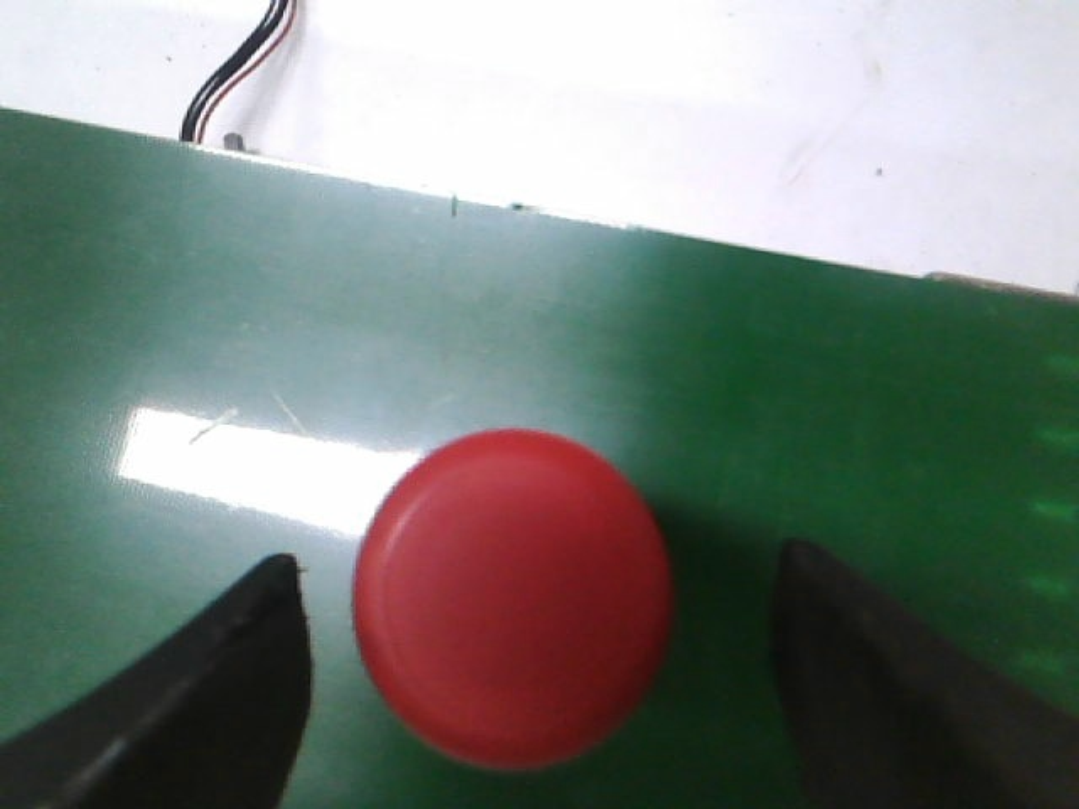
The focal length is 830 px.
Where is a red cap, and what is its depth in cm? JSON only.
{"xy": [513, 597], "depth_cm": 10.1}
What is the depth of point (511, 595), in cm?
10.1
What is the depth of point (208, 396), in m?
0.18
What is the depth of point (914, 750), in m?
0.08
